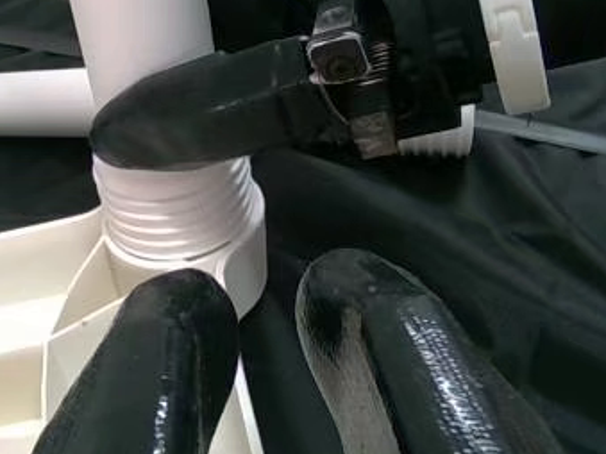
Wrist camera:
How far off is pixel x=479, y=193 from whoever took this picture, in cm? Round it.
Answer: Pixel x=479, y=193 sits about 26 cm away.
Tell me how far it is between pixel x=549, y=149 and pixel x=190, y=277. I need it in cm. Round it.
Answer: ~22 cm
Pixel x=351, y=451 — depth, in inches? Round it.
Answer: 3 in, roughly.
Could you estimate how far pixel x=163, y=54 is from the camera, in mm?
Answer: Pixel x=163, y=54 sits about 178 mm away.
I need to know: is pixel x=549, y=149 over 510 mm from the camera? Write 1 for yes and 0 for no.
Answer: 0
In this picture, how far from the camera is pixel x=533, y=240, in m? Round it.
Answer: Approximately 0.25 m.
